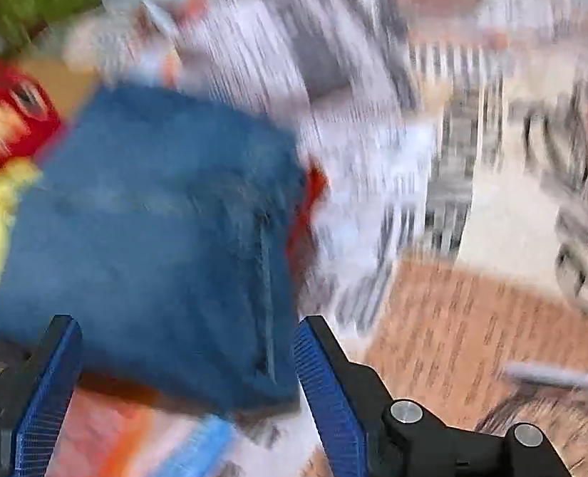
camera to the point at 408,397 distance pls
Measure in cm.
approx. 25.6 centimeters
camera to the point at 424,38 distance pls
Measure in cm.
approx. 52.9 centimeters
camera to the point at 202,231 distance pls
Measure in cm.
approx. 29.3 centimeters
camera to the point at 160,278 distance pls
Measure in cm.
approx. 27.4 centimeters
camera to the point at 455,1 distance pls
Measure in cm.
approx. 54.2 centimeters
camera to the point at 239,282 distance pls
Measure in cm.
approx. 26.9 centimeters
